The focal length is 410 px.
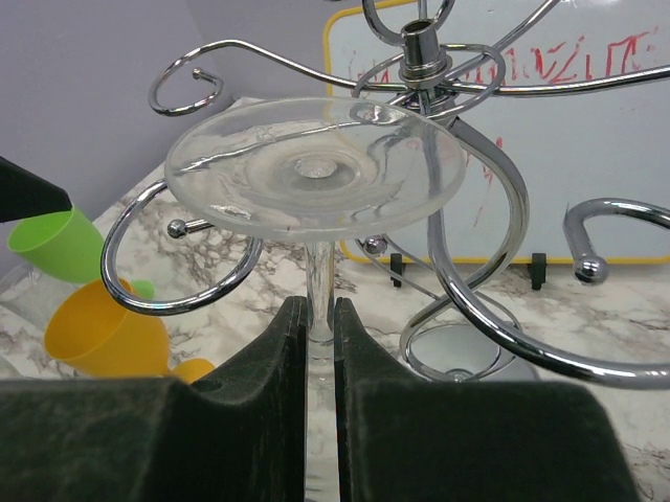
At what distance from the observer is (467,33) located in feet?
1.324

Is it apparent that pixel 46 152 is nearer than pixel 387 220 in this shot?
No

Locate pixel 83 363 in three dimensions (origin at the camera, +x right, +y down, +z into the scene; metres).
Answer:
(-0.209, 0.090, 0.333)

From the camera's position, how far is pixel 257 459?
57 mm

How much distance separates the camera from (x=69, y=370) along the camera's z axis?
0.539m

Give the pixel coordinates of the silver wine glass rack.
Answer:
(421, 53)

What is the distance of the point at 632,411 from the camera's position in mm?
344

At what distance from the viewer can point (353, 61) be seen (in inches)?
17.54

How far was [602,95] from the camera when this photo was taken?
37.8 centimetres

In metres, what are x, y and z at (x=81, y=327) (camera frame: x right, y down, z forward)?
(-0.241, 0.069, 0.380)

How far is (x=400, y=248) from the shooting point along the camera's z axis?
46.2 centimetres

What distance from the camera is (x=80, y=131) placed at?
74.3 centimetres

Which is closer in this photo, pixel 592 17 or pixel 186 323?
pixel 592 17

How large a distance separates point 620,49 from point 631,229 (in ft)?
0.546

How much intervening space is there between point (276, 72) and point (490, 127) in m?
0.548

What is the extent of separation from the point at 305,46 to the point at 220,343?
1.770ft

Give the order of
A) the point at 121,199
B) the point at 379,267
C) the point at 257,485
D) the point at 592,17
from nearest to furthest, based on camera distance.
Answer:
the point at 257,485 < the point at 592,17 < the point at 379,267 < the point at 121,199

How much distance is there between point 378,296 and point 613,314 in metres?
0.241
